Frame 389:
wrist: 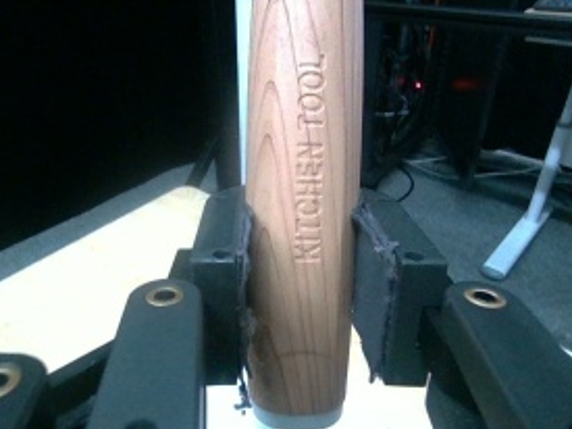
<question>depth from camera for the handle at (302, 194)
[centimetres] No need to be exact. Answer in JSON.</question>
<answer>{"estimate_cm": 9}</answer>
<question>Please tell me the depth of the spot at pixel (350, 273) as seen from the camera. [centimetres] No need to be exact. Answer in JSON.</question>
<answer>{"estimate_cm": 10}</answer>
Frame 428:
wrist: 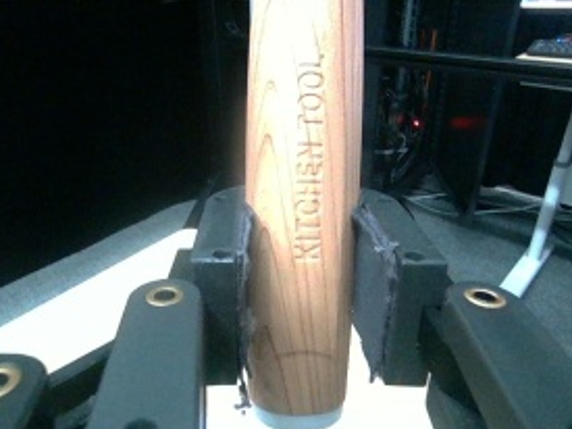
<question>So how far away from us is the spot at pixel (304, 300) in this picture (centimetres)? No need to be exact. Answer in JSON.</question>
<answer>{"estimate_cm": 9}</answer>
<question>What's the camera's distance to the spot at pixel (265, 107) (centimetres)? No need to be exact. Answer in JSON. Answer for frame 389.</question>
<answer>{"estimate_cm": 9}</answer>
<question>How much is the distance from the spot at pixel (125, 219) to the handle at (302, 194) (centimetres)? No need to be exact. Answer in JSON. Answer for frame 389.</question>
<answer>{"estimate_cm": 62}</answer>
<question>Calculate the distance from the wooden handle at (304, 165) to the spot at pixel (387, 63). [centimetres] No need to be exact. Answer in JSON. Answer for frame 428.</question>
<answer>{"estimate_cm": 107}</answer>
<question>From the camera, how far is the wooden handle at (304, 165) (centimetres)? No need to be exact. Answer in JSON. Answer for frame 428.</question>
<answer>{"estimate_cm": 9}</answer>
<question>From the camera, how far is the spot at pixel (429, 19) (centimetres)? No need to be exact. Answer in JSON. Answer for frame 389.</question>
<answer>{"estimate_cm": 98}</answer>
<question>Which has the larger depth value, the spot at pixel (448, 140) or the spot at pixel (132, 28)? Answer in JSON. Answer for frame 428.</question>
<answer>{"estimate": "spot at pixel (448, 140)"}</answer>
